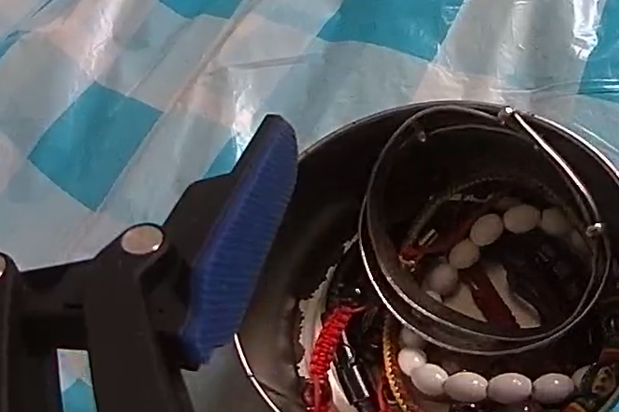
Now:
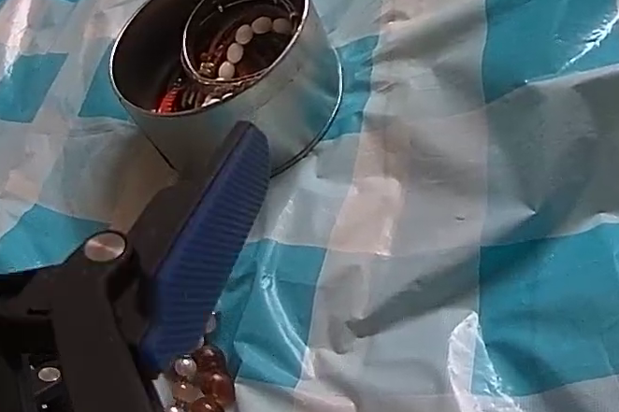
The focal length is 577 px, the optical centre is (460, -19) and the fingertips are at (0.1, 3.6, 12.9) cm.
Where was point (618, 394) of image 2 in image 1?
out of view
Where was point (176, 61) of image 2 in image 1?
[347, 214]
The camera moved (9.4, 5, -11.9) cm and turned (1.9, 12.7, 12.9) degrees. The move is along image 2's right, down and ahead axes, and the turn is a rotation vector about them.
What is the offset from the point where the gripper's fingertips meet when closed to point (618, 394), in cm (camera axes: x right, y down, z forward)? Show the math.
In image 1: out of view, so can't triangulate
Depth ≈ 11.0 cm
Right of the camera ≈ 3.8 cm
Down from the camera ≈ 10.1 cm
From the fingertips = (right, down, depth) - fingertips = (3.8, 10.1, 11.0) - (0.1, 3.6, 12.9) = (3.7, 6.5, -1.9) cm
If I closed now, would that point be between the fingertips? no
